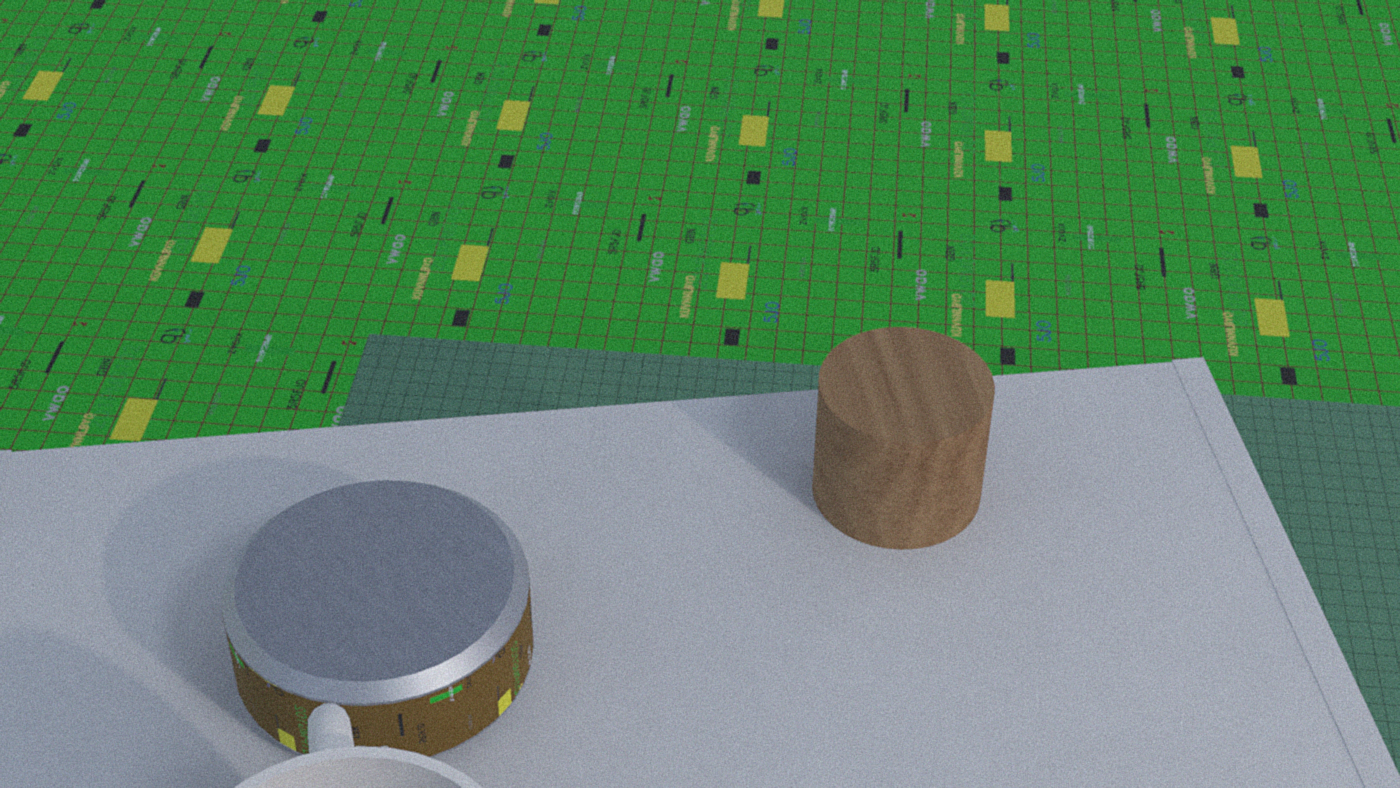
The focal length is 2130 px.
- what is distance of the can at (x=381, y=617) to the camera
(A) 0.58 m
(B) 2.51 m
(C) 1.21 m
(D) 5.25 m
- (A)
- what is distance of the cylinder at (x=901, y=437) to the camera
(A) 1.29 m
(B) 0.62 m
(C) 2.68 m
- (B)
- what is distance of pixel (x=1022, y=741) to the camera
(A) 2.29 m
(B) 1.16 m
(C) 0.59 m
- (C)
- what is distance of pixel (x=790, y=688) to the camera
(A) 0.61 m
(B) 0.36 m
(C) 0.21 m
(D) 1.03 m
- (A)
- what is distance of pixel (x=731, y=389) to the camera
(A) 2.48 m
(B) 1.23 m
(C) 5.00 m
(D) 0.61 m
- (B)
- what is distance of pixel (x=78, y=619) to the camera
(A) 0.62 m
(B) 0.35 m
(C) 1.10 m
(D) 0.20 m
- (A)
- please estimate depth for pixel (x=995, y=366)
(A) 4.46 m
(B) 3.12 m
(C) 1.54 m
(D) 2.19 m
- (D)
